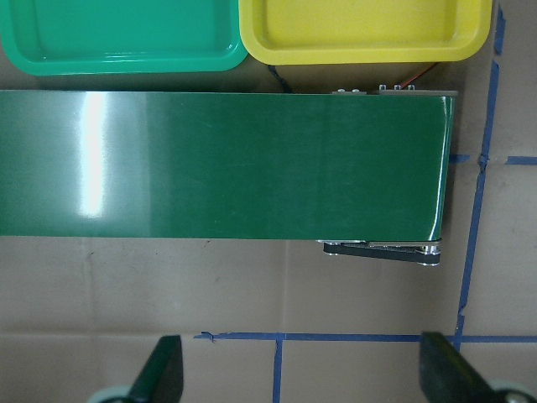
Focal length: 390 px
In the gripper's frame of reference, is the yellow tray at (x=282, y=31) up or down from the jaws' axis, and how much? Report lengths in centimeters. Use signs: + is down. -22.0
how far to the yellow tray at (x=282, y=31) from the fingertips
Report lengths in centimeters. 36.2
